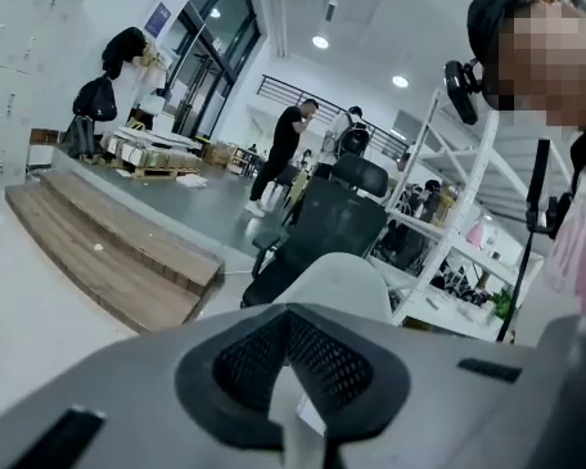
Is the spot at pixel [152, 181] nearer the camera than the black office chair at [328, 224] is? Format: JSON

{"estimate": false}

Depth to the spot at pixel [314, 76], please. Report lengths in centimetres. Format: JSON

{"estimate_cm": 526}

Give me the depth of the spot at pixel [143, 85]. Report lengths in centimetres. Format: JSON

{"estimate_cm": 169}

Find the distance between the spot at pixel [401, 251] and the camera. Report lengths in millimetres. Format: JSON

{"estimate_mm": 2385}

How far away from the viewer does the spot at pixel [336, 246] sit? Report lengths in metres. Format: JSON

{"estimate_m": 1.10}

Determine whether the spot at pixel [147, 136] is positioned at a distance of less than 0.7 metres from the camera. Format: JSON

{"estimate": false}

